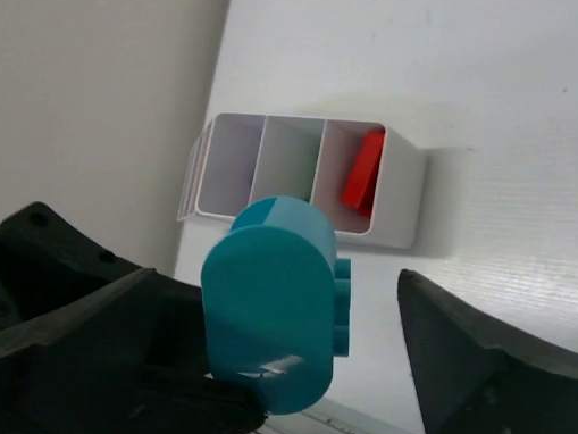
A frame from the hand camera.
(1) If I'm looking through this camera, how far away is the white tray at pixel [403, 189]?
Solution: Around 37.1 cm.
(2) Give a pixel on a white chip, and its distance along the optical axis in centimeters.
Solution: No white chip in view, so I can't say.
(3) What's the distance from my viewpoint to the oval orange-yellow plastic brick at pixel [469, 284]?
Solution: I don't see any oval orange-yellow plastic brick in this image.
